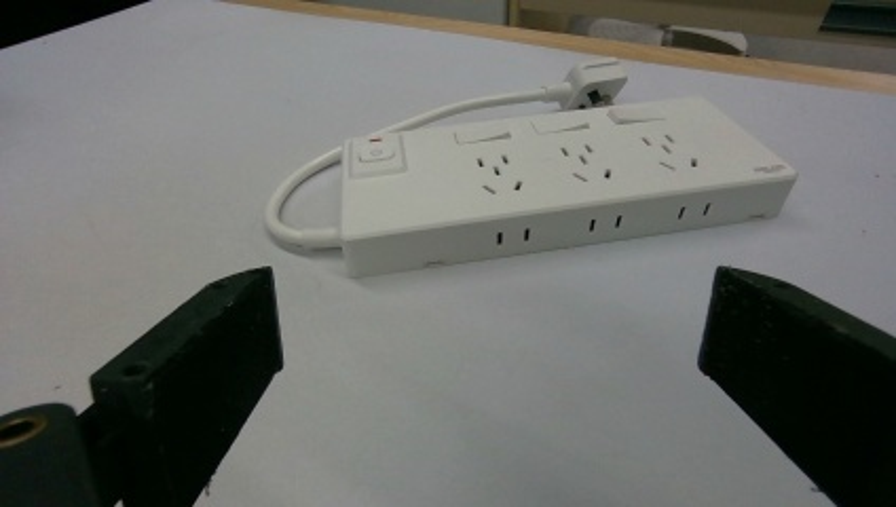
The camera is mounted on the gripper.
**Splitting the image down the middle and listing items per half, on which half's list, right or left, does the plug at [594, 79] appear?**
Right.

**Is the plug closer to the image's right edge than to its left edge?**
Yes.

